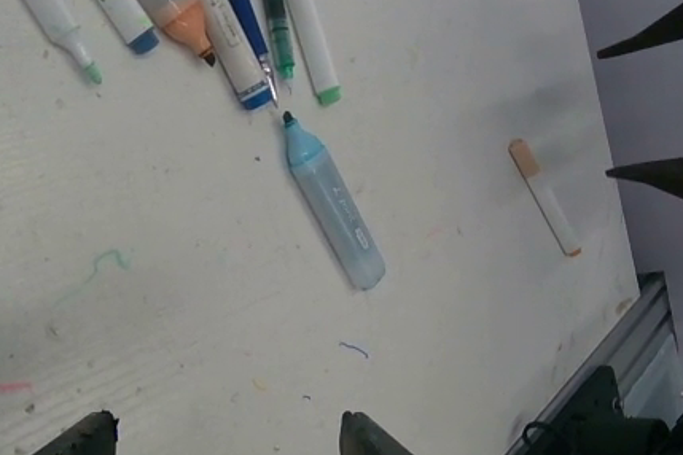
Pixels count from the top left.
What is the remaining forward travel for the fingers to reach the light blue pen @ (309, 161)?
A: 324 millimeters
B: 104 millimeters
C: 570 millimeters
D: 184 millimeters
D
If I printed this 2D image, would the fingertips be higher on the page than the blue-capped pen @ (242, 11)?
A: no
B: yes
A
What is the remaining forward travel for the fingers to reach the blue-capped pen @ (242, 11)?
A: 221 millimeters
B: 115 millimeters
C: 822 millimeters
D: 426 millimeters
A
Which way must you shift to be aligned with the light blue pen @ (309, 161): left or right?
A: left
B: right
B
